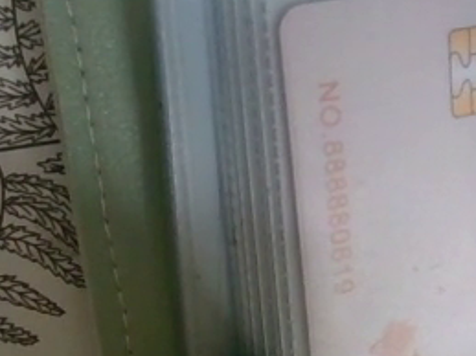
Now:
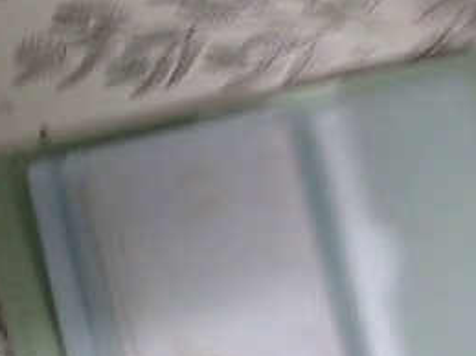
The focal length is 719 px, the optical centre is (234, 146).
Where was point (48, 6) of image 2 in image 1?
out of view
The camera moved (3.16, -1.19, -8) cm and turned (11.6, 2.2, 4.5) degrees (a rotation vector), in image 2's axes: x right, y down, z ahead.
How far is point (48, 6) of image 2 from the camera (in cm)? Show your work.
In image 1: out of view, so can't triangulate
Estimated depth: about 17.7 cm
